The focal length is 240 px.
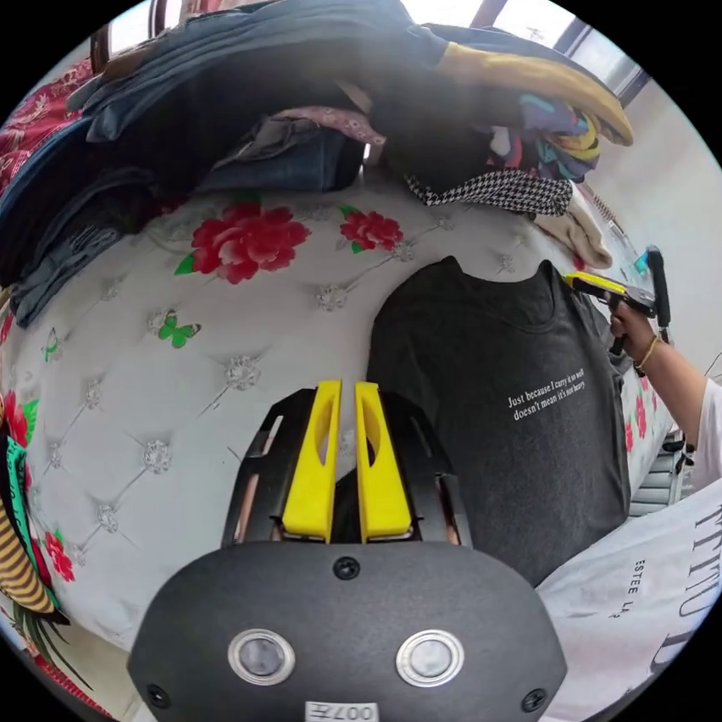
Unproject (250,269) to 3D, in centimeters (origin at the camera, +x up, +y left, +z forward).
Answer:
(11.6, 13.5, 26.5)

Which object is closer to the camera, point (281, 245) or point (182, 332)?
point (182, 332)

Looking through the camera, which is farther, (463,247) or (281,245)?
(463,247)

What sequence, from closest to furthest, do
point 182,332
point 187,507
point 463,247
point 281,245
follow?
point 187,507
point 182,332
point 281,245
point 463,247

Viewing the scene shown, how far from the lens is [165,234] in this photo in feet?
0.863

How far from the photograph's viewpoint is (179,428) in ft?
0.633

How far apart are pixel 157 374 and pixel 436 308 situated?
33.3 centimetres

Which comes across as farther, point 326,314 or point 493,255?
point 493,255

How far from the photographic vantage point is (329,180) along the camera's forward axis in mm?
258

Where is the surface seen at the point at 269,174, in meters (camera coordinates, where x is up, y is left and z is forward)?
(0.233, 0.110, 0.233)

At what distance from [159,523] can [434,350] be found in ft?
1.172

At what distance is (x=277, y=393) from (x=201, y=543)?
0.179m

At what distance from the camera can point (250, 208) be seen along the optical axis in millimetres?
299

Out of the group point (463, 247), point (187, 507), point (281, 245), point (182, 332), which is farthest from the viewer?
point (463, 247)

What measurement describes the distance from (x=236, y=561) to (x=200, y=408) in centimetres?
21.0

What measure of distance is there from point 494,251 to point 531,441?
0.322 m

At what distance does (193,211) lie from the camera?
28.4 cm

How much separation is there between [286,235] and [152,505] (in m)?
0.365

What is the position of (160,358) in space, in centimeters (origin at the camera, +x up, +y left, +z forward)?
(0.8, 22.4, 21.1)

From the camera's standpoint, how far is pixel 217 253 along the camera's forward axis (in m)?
0.265

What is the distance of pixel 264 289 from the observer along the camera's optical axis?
0.850 feet

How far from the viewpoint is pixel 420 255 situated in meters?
0.321

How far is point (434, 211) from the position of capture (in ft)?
1.209
